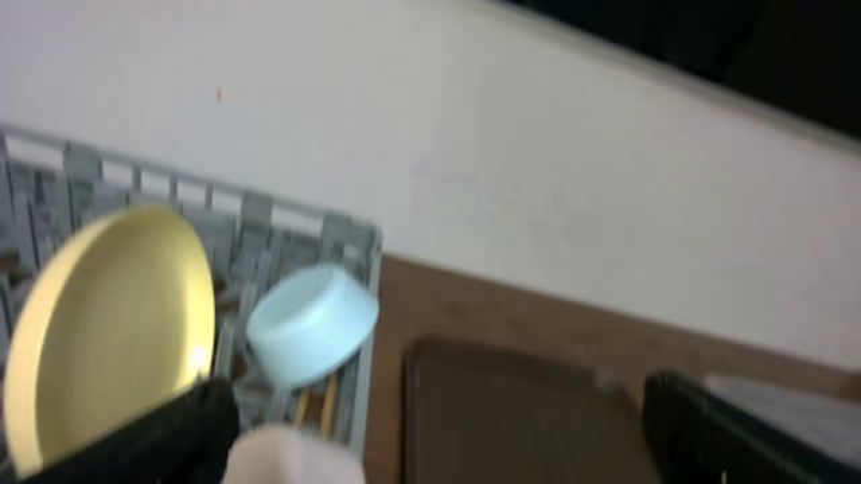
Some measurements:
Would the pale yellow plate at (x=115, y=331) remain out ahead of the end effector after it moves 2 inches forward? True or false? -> true
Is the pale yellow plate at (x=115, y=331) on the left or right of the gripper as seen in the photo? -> Left, that's it.
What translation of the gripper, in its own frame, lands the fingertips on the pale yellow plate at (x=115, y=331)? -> You'd move 7.7 inches left, 3.7 inches down and 5.7 inches forward.
